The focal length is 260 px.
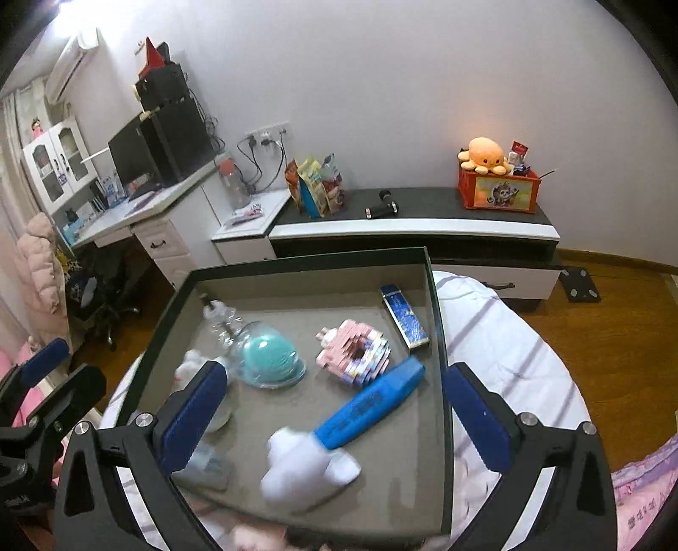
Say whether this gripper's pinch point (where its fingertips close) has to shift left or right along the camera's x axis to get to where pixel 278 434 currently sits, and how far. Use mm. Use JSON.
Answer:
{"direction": "left", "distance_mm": 41}

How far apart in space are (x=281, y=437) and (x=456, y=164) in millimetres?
1195

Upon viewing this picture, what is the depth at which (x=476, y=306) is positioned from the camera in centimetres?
23.7

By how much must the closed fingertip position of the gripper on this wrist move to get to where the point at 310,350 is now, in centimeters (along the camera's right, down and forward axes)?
(-2.4, 2.1, 11.7)

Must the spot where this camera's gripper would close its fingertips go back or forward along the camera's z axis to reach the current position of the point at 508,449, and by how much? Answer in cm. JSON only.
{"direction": "back", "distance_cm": 7.6}

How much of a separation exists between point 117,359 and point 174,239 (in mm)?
1127

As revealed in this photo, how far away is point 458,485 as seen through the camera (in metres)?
0.134

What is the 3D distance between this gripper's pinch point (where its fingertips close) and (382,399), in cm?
7.7

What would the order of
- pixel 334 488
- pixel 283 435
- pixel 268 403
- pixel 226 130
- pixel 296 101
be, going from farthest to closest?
1. pixel 226 130
2. pixel 296 101
3. pixel 268 403
4. pixel 283 435
5. pixel 334 488

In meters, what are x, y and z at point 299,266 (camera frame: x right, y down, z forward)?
(-0.036, -0.025, 0.267)

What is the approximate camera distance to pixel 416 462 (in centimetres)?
15.4

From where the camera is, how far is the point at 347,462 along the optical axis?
15.7 centimetres

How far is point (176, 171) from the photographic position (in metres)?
0.909

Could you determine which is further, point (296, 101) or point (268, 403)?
point (296, 101)

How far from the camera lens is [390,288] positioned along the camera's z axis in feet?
0.841

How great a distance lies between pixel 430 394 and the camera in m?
0.189

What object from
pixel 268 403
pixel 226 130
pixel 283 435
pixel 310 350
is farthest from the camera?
pixel 226 130

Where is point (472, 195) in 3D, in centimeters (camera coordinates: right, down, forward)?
(53.3, -36.7, 85.7)

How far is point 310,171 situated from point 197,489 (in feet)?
3.450

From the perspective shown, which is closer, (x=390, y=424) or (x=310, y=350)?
(x=390, y=424)

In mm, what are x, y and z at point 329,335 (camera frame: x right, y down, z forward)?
(-4, 38, 223)

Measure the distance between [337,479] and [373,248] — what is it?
2.898ft

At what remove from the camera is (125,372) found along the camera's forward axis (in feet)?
3.926

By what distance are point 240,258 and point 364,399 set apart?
1097mm

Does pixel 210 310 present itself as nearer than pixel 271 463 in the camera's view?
No

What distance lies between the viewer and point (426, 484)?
0.140 m

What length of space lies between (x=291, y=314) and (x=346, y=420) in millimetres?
140
